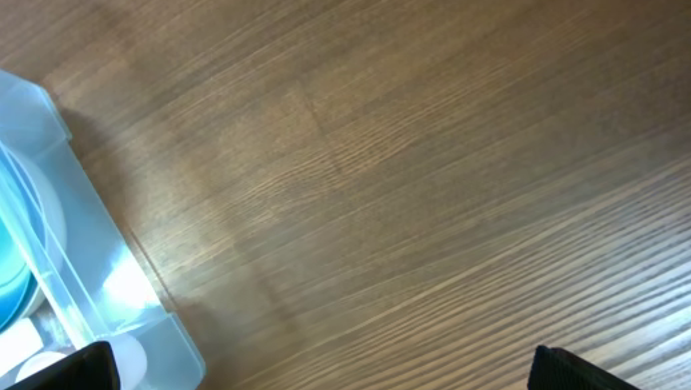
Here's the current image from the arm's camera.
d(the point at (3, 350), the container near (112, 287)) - 190 millimeters
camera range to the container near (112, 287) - 369 millimeters
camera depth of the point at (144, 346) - 358 millimeters
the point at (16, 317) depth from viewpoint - 368 millimeters
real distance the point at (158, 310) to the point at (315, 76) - 269 millimeters
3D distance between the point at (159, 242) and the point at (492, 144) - 323 millimeters
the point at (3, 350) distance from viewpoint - 438 millimeters
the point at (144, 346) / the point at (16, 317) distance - 122 millimeters
